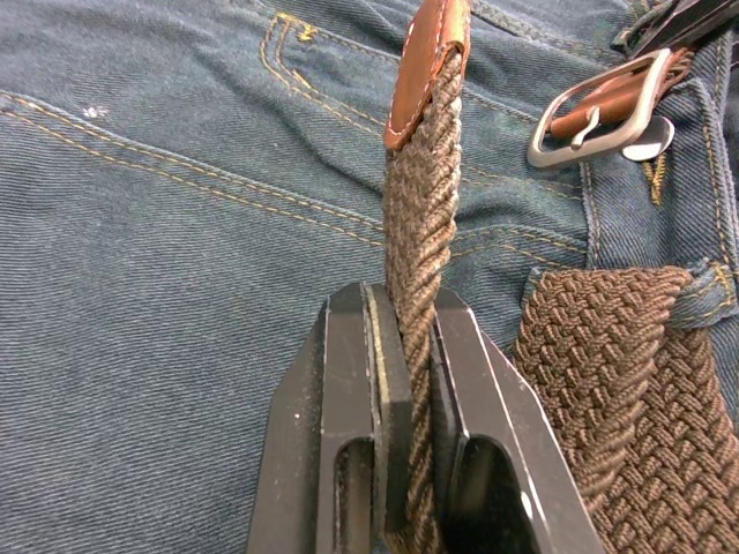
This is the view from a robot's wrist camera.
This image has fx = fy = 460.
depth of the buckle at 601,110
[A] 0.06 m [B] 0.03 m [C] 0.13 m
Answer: C
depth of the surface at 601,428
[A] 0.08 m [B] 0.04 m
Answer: A
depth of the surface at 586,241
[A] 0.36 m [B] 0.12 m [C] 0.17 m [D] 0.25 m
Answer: B
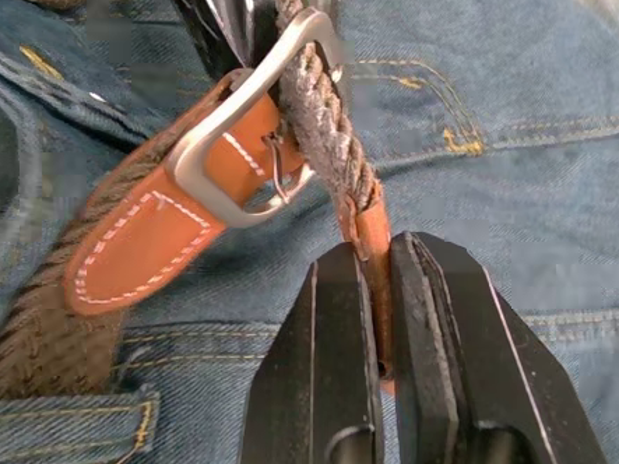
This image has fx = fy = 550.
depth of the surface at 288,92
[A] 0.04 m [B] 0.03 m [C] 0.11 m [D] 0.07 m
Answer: C
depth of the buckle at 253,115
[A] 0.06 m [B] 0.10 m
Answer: B
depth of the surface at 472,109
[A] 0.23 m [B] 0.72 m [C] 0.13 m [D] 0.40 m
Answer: A
